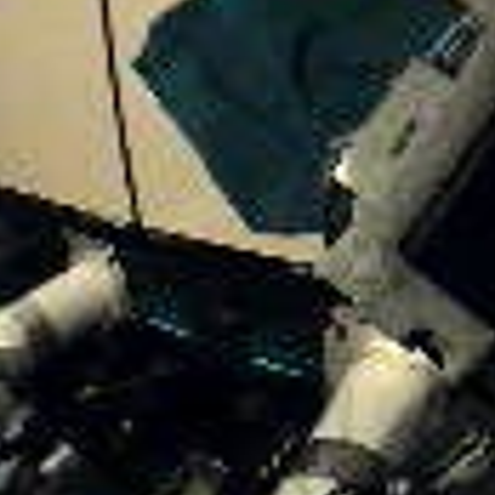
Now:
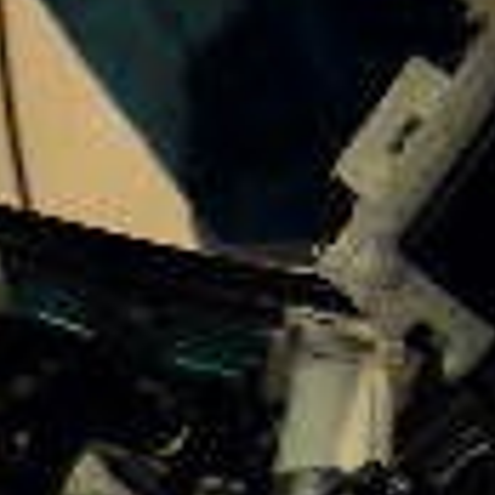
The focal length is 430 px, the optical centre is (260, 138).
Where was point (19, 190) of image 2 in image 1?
[133, 210]
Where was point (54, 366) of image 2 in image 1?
[164, 365]
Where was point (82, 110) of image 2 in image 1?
[172, 147]
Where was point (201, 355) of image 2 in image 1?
[275, 355]
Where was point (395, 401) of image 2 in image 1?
[426, 397]
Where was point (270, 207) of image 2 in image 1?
[282, 205]
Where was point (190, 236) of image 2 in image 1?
[248, 237]
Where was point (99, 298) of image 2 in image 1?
[193, 302]
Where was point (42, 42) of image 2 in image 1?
[145, 101]
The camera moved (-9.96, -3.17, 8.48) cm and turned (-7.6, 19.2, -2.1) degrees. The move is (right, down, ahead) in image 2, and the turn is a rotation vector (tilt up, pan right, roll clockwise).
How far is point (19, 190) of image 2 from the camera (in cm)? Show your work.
Match in image 1: (133, 210)
Lens distortion: too large to triangulate
Depth by eye ≈ 33.3 cm
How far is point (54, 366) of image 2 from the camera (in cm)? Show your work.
Match in image 1: (164, 365)
Lens distortion: too large to triangulate
Depth by eye ≈ 50.7 cm
